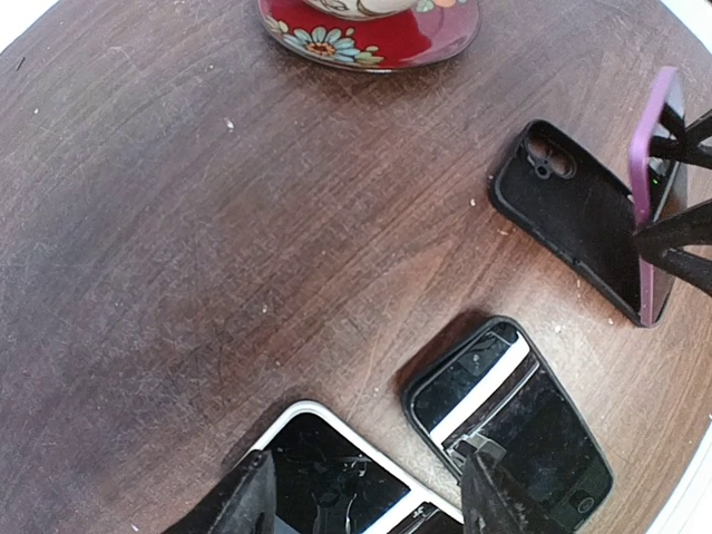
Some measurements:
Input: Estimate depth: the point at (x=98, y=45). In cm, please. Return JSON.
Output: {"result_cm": 21.8}
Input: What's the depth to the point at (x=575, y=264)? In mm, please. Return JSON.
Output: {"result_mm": 201}
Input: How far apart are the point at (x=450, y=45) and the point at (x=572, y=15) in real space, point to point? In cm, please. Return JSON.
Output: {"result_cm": 16.6}
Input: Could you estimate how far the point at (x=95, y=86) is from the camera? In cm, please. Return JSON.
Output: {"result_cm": 21.0}
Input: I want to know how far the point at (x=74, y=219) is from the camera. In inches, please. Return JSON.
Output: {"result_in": 7.6}
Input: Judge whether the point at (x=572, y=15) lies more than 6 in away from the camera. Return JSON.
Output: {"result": true}
